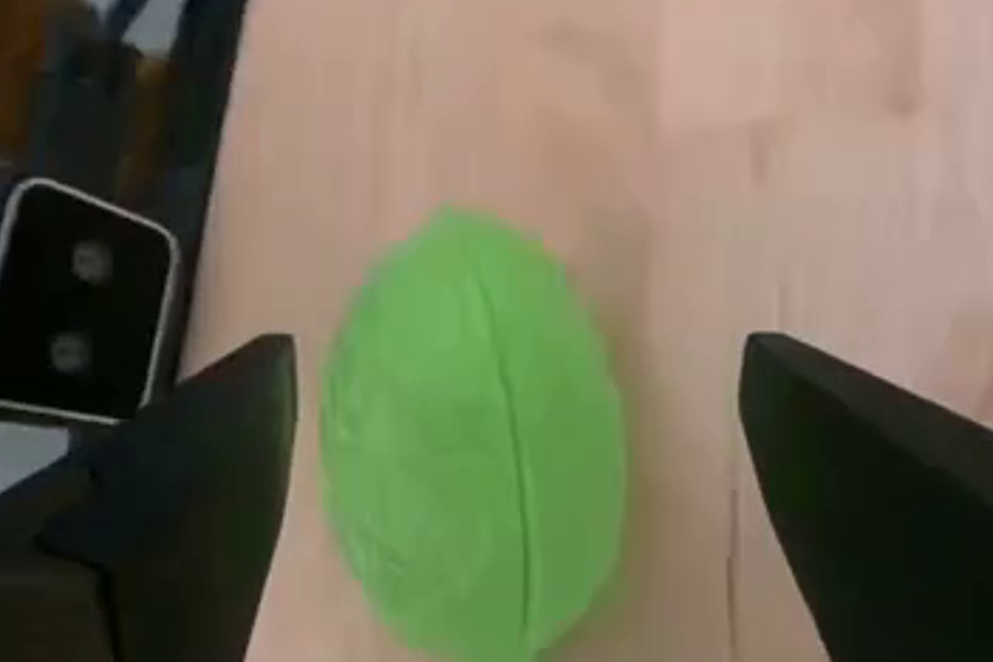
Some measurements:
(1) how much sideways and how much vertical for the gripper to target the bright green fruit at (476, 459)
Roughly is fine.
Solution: 1 cm left, 2 cm down
